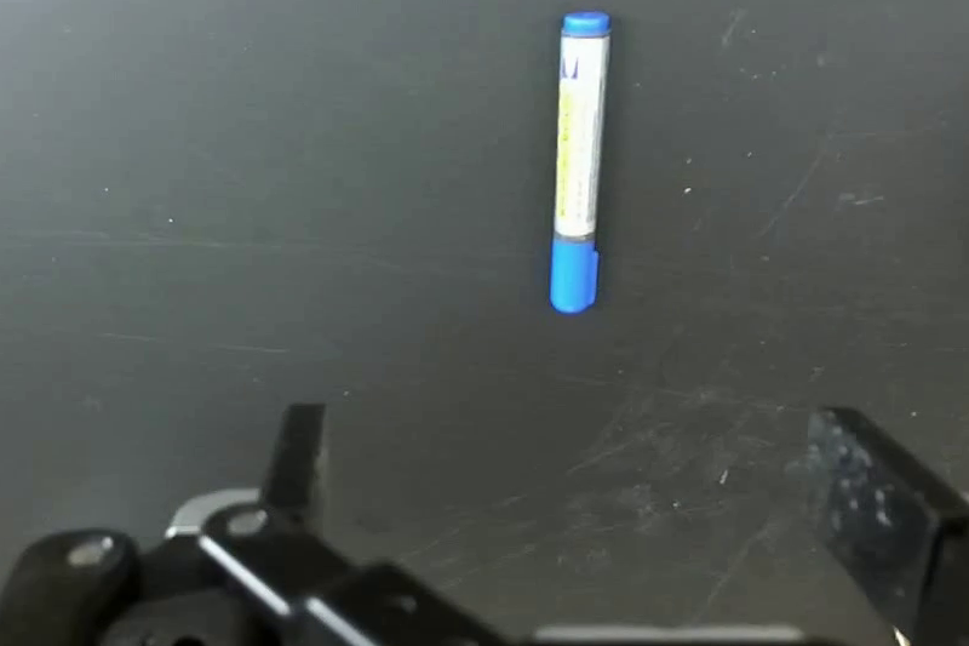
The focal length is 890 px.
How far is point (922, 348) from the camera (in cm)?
40.3
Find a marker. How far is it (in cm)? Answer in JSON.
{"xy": [586, 26], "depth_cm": 33.8}
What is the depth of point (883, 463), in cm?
13.5
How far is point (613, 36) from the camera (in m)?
0.355
